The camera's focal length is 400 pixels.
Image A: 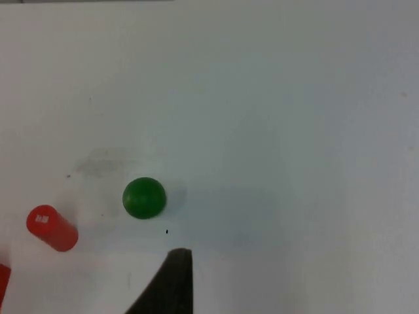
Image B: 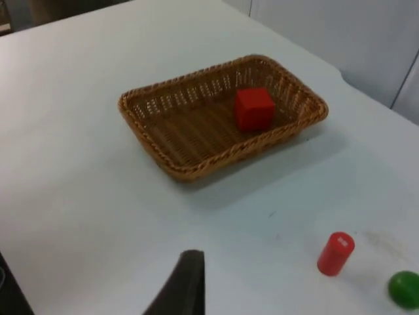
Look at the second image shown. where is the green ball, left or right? right
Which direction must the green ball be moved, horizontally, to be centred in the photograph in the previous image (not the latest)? right
